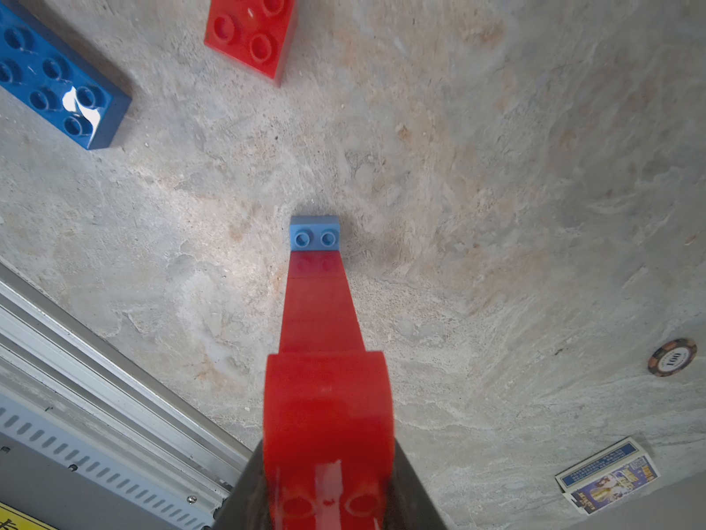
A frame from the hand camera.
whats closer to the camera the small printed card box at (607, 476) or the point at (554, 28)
The point at (554, 28)
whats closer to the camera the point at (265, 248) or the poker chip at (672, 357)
The point at (265, 248)
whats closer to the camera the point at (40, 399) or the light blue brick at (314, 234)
The light blue brick at (314, 234)
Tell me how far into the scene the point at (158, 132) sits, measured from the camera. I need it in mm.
160 millimetres
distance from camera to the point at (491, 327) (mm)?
253 millimetres
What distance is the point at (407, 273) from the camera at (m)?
0.221 metres
